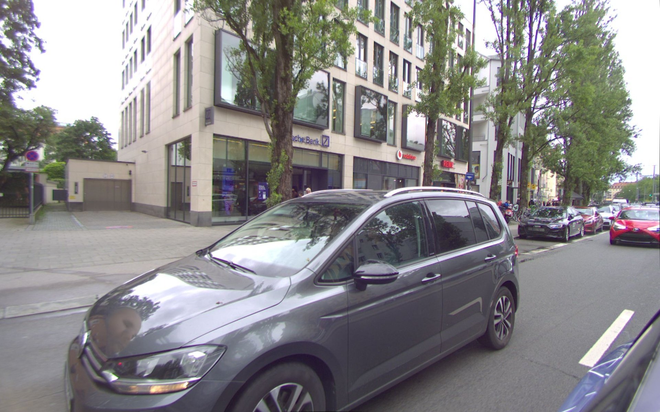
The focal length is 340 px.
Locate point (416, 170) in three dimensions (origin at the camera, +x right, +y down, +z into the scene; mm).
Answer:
(7360, -2484, 27634)

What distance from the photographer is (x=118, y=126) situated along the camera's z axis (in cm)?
3144

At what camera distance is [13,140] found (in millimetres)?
24745

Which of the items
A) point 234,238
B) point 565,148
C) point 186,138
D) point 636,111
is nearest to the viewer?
point 234,238

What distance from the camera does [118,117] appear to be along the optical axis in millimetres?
31374

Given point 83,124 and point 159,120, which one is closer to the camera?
point 159,120

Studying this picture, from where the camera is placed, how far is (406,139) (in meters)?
25.5

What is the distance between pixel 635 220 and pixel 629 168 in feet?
202

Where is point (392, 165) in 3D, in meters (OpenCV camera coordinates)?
(4.87, -2.57, 25.06)

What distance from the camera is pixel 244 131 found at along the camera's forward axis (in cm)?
1593

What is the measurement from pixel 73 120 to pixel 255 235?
8746cm

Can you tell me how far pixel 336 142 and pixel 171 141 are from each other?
29.8ft

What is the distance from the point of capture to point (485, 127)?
4472cm

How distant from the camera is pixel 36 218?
1529 cm

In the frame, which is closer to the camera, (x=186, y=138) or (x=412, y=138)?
(x=186, y=138)

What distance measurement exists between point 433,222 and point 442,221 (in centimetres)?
13

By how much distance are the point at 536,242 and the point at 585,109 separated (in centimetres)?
1748

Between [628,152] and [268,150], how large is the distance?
64.2m

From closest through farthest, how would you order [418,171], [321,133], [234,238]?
[234,238] → [321,133] → [418,171]

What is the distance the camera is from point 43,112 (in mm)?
25785

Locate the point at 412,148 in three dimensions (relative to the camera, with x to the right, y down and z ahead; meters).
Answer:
(6.84, -4.06, 26.78)

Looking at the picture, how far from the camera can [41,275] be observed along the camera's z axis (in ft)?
19.2

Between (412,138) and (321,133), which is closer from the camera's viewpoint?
(321,133)
